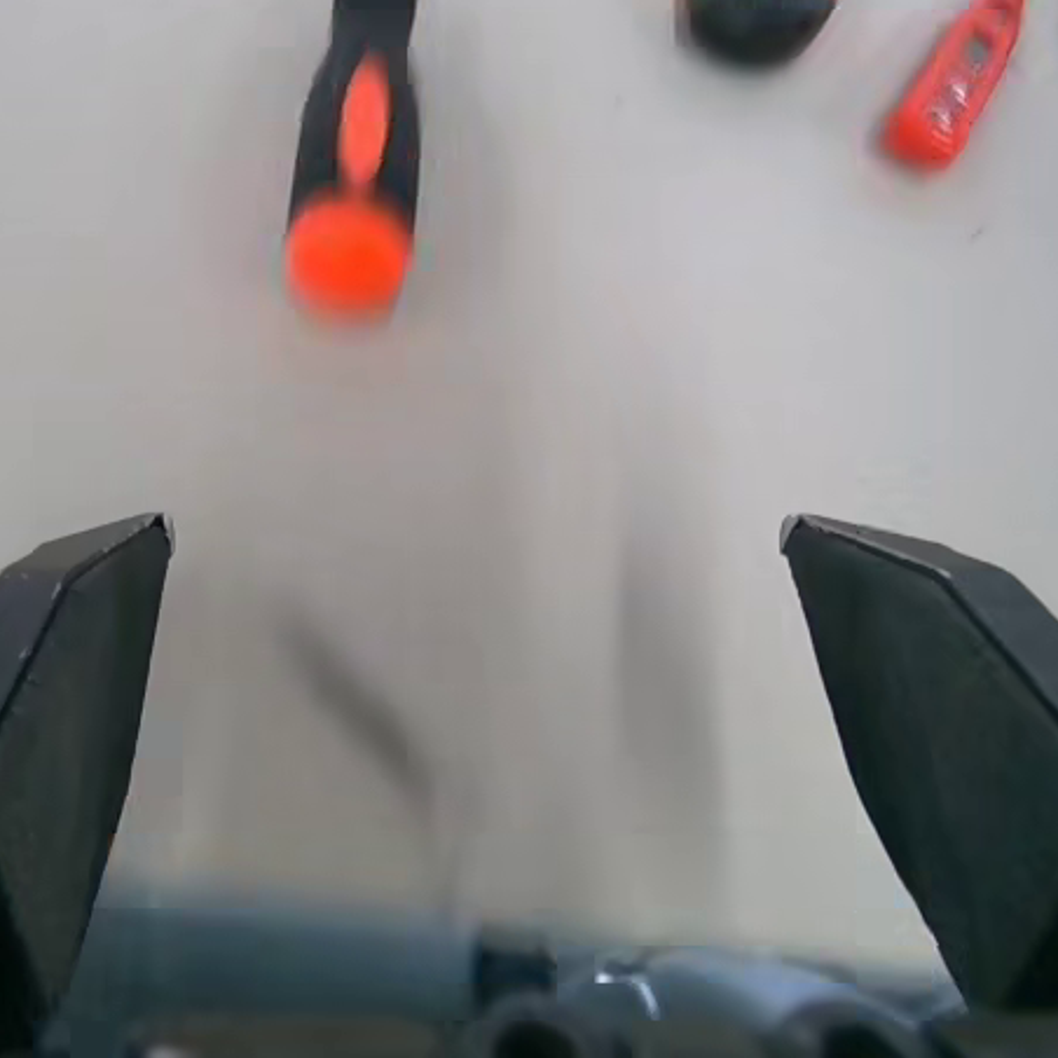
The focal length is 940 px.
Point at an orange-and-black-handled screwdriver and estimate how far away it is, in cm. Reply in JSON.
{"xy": [352, 209], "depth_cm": 16.1}
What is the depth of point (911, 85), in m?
0.217
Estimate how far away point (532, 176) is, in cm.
18.3
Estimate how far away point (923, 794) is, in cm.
7.6
